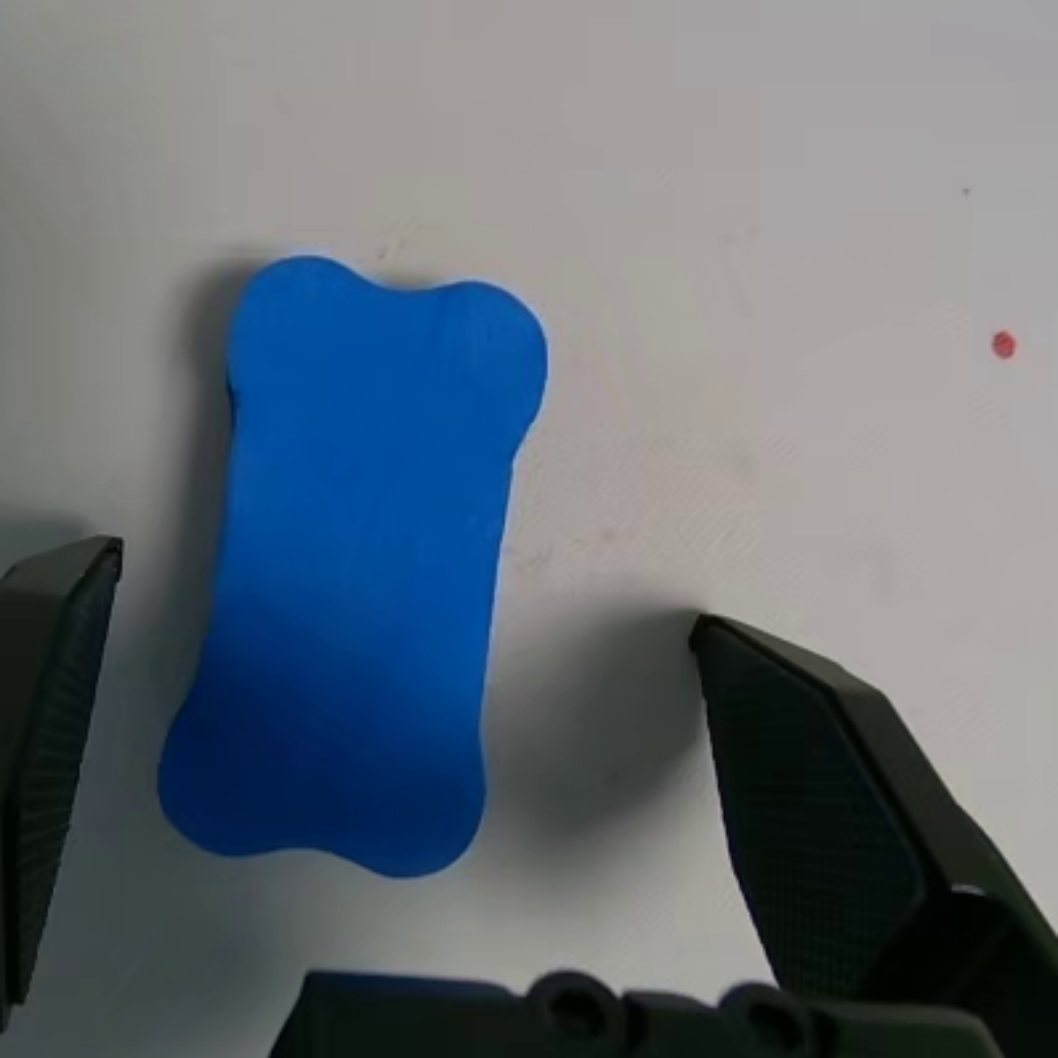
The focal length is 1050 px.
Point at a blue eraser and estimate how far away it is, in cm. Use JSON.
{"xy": [322, 735], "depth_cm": 14.3}
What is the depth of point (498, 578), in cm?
15.5
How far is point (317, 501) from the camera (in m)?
0.143
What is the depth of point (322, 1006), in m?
0.065
